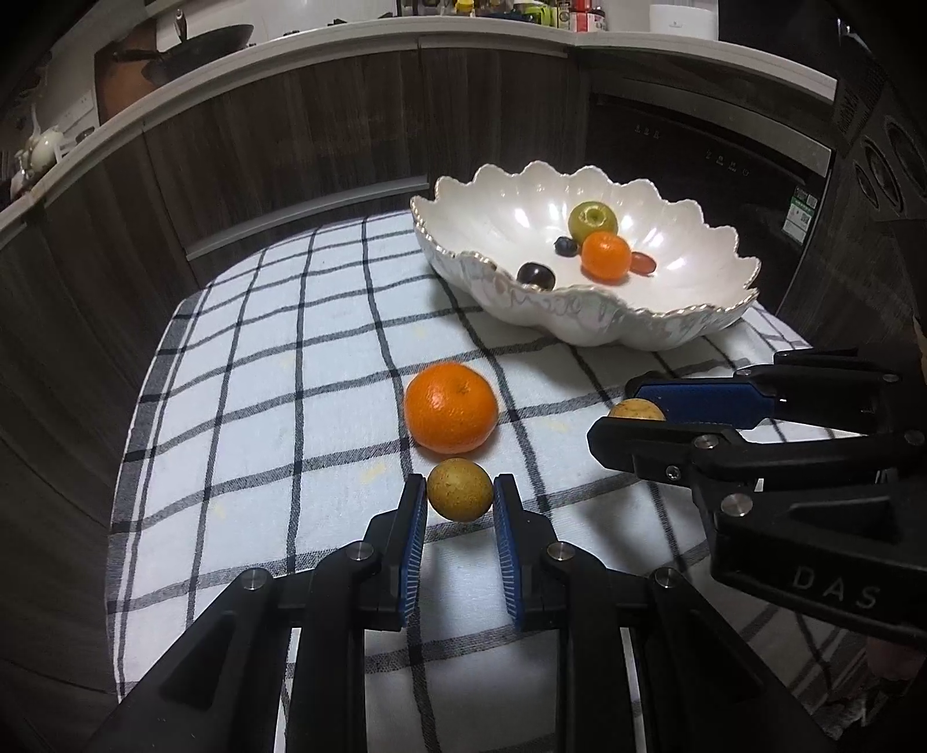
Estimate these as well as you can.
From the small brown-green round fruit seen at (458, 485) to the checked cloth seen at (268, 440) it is 135 millimetres.
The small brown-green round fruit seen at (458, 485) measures 23 millimetres across.
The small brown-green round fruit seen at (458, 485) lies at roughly 111 millimetres from the camera.
